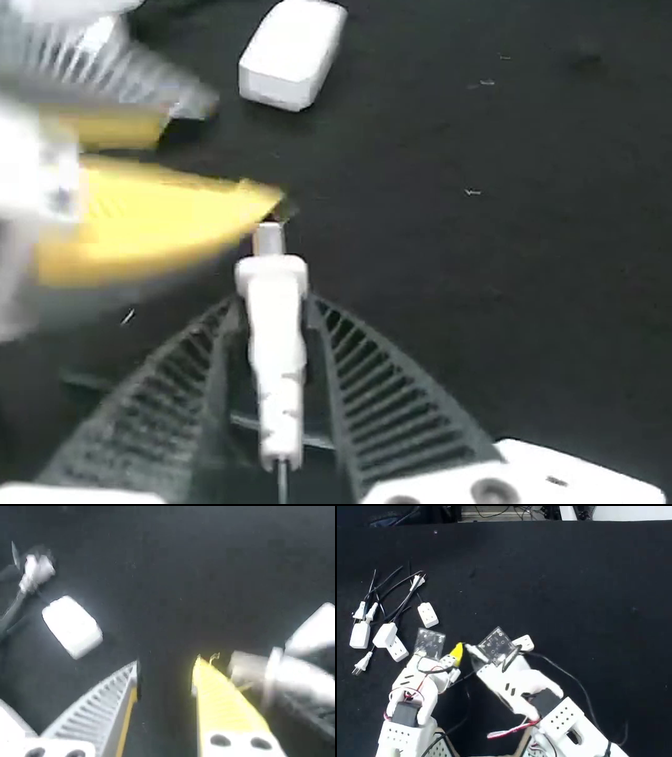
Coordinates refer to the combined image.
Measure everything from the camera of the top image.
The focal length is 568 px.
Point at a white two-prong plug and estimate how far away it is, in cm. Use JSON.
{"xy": [270, 320], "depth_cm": 11.9}
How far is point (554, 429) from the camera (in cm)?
19.2
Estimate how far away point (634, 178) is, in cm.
24.5
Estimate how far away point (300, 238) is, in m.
0.220
